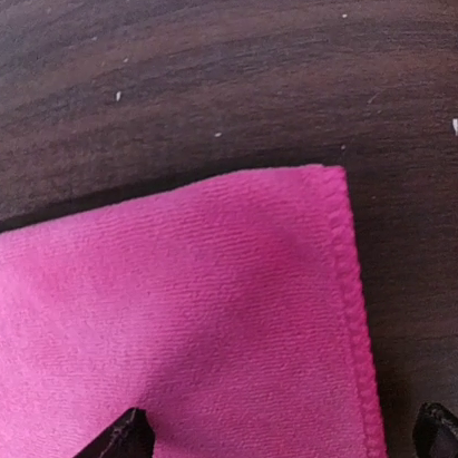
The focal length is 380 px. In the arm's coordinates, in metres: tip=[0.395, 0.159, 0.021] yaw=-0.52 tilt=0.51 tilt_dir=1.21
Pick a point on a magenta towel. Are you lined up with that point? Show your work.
Magenta towel: at (202, 305)
Going straight down, the gripper lands at: (284, 430)
Gap right in the image ≈ -0.020 m
Gap up in the image ≈ 0.036 m
Image right, in the arm's axes = (cos(yaw), sin(yaw)) = (cos(-0.52), sin(-0.52)) = (0.868, -0.497)
Image up, in the arm's axes = (-sin(yaw), cos(yaw)) = (0.497, 0.868)
Move = gap right * image right + gap up * image up = -0.020 * (0.868, -0.497) + 0.036 * (0.497, 0.868) = (0.001, 0.041) m
Target = tip + move = (0.395, 0.159) + (0.001, 0.041) = (0.396, 0.200) m
Length of the move = sqrt(0.001^2 + 0.041^2) = 0.041 m
Lined up (within 0.02 m)? 0.041 >= 0.02, so no
